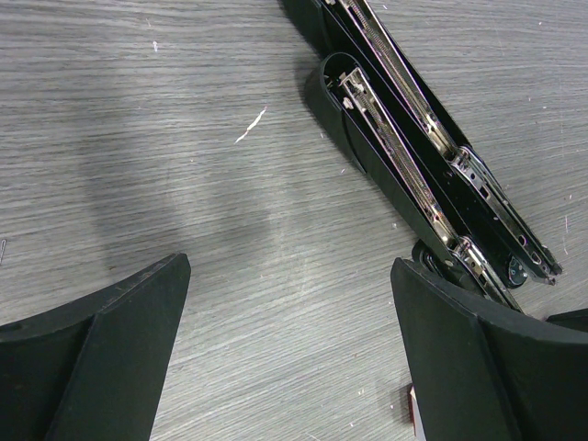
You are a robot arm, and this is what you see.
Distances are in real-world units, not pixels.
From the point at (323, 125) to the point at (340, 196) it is 4 centimetres.
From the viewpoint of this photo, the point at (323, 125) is 20 centimetres away.
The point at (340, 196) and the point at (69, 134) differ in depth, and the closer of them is the point at (69, 134).
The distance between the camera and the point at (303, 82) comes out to 20 centimetres.
